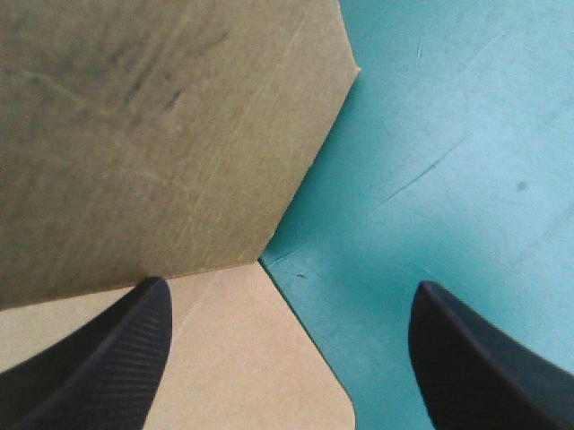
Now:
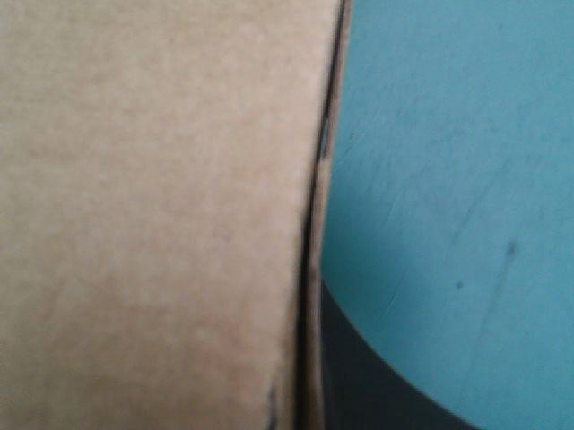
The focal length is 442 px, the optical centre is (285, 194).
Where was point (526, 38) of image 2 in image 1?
out of view
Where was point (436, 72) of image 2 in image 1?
out of view
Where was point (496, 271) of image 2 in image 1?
out of view
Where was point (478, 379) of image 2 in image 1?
[494, 302]
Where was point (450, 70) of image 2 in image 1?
out of view
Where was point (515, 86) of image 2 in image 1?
out of view
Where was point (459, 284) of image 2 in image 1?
[527, 178]
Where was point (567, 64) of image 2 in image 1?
out of view
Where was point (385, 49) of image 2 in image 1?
out of view
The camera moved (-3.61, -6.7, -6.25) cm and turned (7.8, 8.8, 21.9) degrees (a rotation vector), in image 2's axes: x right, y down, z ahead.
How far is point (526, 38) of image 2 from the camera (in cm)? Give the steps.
Same point in image 1: out of view, so can't triangulate
Depth: about 27.8 cm
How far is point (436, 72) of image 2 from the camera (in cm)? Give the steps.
Same point in image 1: out of view, so can't triangulate
Depth: about 28.5 cm
